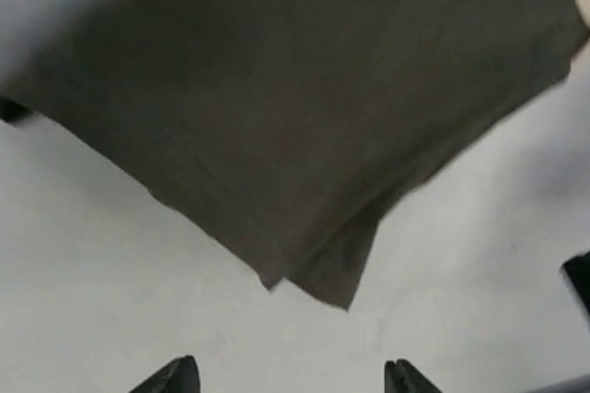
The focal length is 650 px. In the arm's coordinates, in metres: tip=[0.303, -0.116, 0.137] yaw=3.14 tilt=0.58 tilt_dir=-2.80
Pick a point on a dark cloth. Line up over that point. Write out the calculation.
Dark cloth: pixel (316, 45)
Spot straight below the gripper: (131, 162)
Error right in the picture: about 0.076 m
Error up in the picture: about 0.027 m
Picture right, in the arm's axes = (cos(yaw), sin(yaw)) = (cos(3.14), sin(3.14)) = (-1.000, 0.002)
Picture up, in the arm's axes = (-sin(yaw), cos(yaw)) = (-0.002, -1.000)
Move = error right * picture right + error up * picture up = 0.076 * (-1.000, 0.002) + 0.027 * (-0.002, -1.000) = (-0.076, -0.027) m
Target = tip + move = (0.303, -0.116) + (-0.076, -0.027) = (0.227, -0.143) m
Length of the move = sqrt((-0.076)^2 + (-0.027)^2) = 0.081 m
Lined up already (within 0.02 m)? 0.081 >= 0.02, so no
